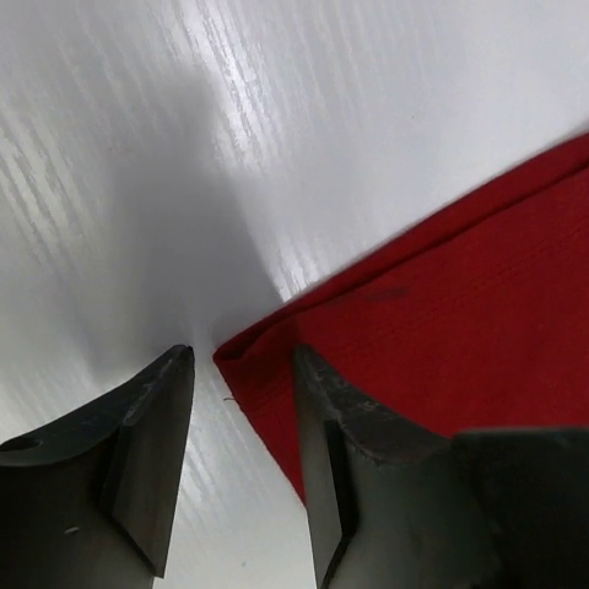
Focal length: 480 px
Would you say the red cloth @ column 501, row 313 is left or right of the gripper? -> right
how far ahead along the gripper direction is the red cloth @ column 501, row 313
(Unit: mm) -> It's 16mm.
